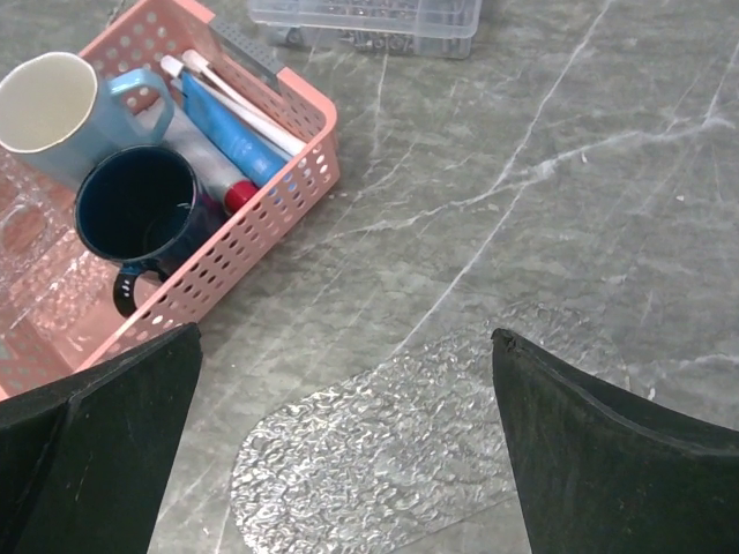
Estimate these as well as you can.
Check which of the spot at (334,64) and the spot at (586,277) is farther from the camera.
the spot at (334,64)
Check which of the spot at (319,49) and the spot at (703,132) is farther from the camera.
the spot at (319,49)
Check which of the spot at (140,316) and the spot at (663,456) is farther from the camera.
the spot at (140,316)
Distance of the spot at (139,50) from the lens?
about 419 millimetres
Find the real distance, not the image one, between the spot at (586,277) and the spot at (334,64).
about 290 millimetres
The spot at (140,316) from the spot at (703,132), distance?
about 446 millimetres
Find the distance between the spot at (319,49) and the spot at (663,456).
about 475 millimetres
